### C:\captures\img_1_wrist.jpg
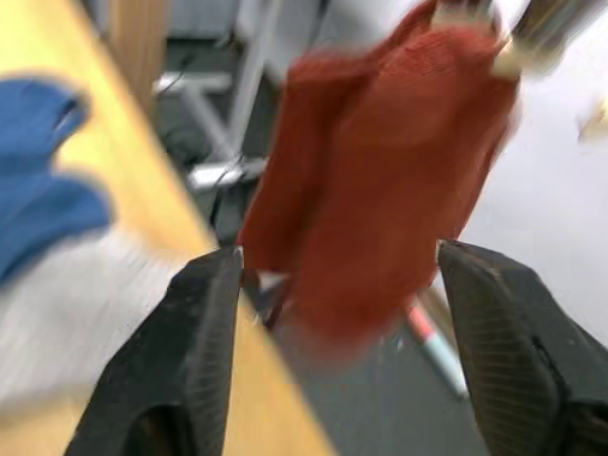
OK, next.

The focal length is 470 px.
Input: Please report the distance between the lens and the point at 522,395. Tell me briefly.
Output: The depth is 67 mm.
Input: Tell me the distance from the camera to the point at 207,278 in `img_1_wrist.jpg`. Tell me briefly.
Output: Its depth is about 79 mm.
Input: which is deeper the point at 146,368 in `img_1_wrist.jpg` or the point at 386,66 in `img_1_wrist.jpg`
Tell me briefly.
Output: The point at 386,66 in `img_1_wrist.jpg`, it's more distant.
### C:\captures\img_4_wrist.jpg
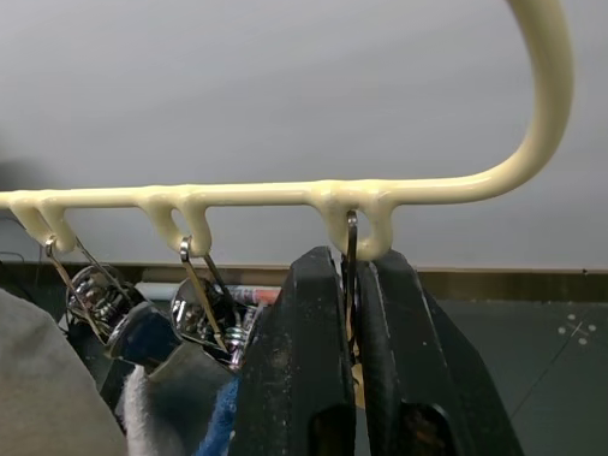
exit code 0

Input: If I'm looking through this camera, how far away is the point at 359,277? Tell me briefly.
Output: About 87 mm from the camera.
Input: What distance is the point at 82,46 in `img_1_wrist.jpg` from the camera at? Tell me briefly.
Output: Close to 398 mm.
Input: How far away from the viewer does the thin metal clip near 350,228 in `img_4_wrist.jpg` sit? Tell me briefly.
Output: The depth is 93 mm.
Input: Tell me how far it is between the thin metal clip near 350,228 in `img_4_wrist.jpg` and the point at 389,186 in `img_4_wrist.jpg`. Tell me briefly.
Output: They're about 12 mm apart.
